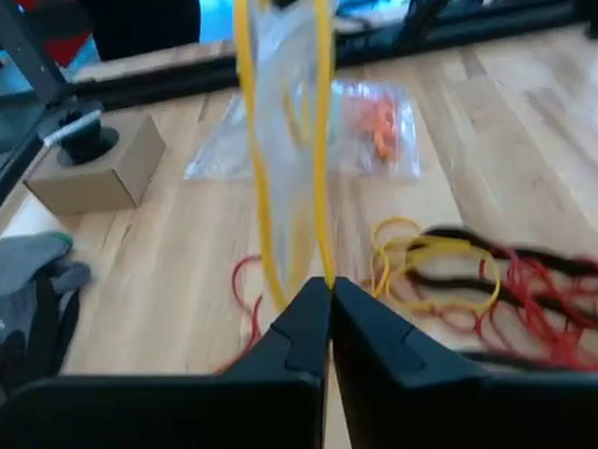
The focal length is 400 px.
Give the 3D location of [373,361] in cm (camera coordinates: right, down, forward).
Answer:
(1.2, 2.3, 6.7)

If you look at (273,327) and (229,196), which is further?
(229,196)

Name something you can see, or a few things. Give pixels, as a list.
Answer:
- thin yellow rubber band (290, 149)

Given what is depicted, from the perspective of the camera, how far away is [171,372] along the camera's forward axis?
0.283 meters

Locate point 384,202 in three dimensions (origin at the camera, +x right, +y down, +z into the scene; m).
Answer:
(0.075, -0.019, 0.356)

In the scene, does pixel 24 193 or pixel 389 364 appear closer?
pixel 389 364

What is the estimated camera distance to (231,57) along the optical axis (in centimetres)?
57.8

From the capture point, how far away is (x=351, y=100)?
44.3cm

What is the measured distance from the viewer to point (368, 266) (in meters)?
0.313

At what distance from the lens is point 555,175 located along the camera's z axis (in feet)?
1.116

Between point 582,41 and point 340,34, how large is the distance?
0.946 ft

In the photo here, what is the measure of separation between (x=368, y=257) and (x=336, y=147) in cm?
13.5

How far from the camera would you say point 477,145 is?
0.385m

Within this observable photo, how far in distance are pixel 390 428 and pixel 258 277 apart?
0.268m

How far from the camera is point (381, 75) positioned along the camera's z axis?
0.507m

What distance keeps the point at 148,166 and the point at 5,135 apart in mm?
1601

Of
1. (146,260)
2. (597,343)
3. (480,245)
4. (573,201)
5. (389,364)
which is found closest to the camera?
(389,364)

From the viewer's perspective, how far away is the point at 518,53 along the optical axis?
0.480 meters
